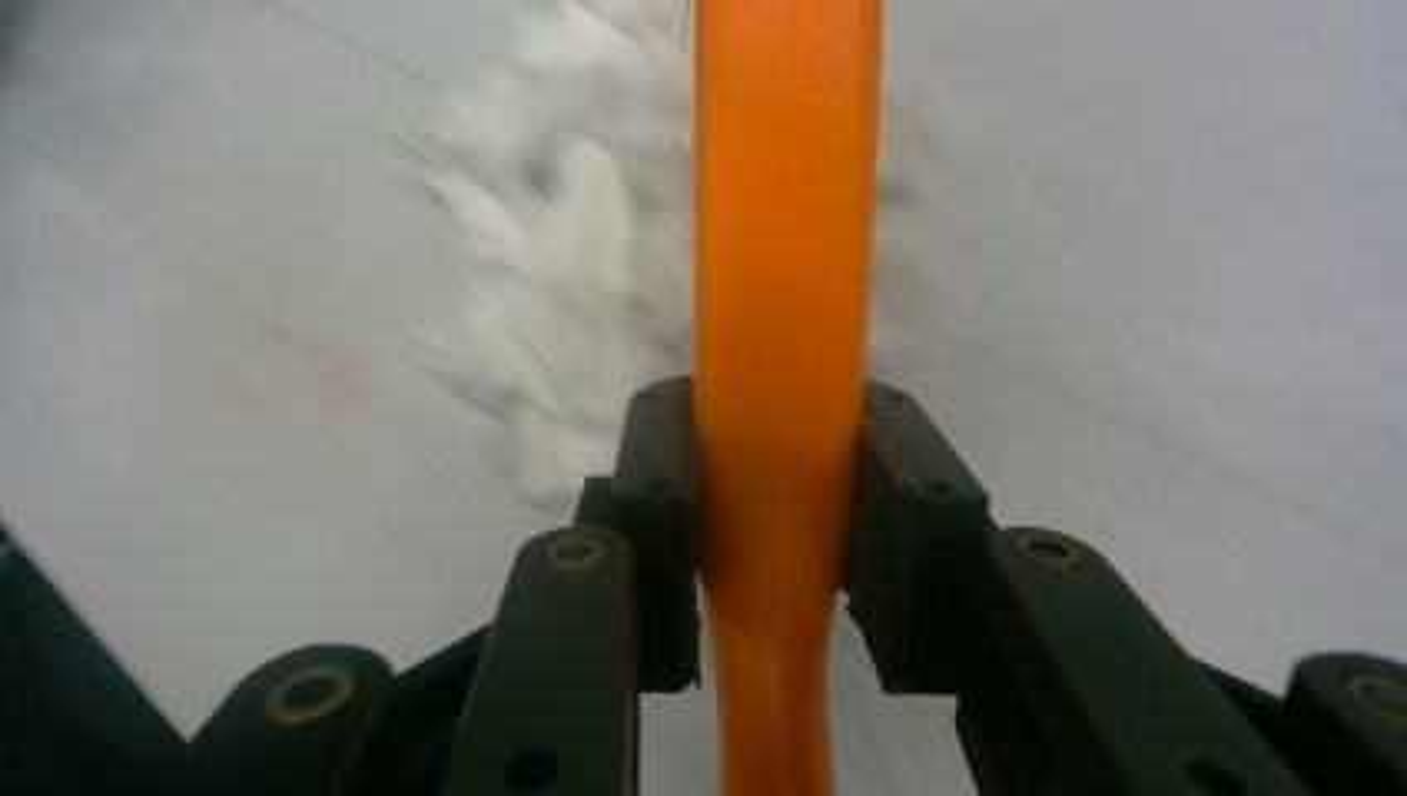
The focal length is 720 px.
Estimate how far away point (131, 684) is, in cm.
21.3
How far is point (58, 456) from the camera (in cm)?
24.1
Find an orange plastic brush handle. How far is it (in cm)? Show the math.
Pixel: (784, 250)
Edge pixels: (695, 397), (861, 397)
Size in pixels = 861 - 695 = 166 px
Real size: about 2.0 cm
Distance = focal length * real size / size in pixels = 720 * 2.0 / 166 = 8.7 cm
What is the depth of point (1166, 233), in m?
0.157
